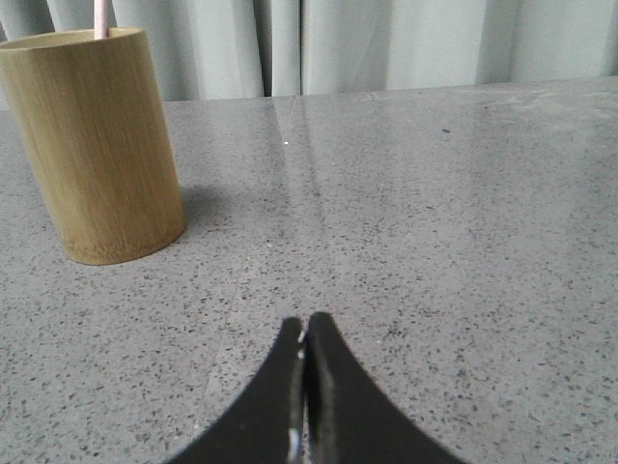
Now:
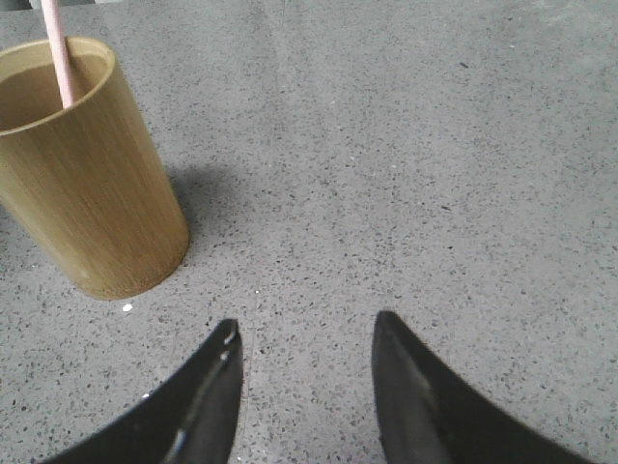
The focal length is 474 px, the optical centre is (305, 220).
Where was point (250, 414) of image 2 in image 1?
[225, 341]
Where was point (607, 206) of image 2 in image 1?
[584, 205]
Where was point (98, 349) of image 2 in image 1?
[78, 297]
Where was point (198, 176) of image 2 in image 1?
[200, 191]
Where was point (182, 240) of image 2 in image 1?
[178, 220]
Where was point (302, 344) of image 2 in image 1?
[285, 293]
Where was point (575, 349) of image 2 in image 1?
[563, 295]
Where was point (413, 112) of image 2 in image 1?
[401, 155]
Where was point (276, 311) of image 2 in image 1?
[262, 272]
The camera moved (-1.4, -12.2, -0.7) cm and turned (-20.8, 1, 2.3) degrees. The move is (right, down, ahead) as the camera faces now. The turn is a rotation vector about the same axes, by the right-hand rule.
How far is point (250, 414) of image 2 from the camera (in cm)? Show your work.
In image 1: (225, 341)
Lens distortion: small
With the camera's turn undone = (225, 341) rotated by (20.8, -1, -2.3) degrees = (220, 170)
Parallax in y = 170 - 414 = -244 px
Pixels from centre = 170 - 220 = -50 px
Depth = (focal length × move down - pixels from centre × move ahead) / parallax = (474 × (-12.2) - (-50) × (-0.7)) / (-244) = (-5782.8 - 35) / (-244) = -5817.8 / (-244) = 23.8 cm
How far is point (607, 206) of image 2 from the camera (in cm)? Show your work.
In image 1: (584, 205)
Lens distortion: small
With the camera's turn undone = (584, 205) rotated by (20.8, -1, -2.3) degrees = (592, 11)
Parallax in y = 11 - 206 = -195 px
Pixels from centre = 11 - 220 = -209 px
Depth = (focal length × move down - pixels from centre × move ahead) / parallax = (474 × (-12.2) - (-209) × (-0.7)) / (-195) = (-5782.8 - 146.3) / (-195) = -5929.1 / (-195) = 30.4 cm
